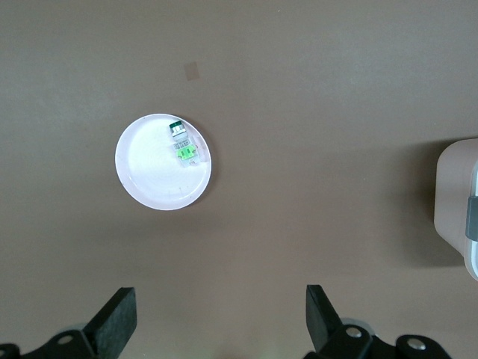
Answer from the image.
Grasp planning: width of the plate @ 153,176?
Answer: Around 18.5 centimeters.
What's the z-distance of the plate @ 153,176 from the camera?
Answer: Around 57.2 centimeters.
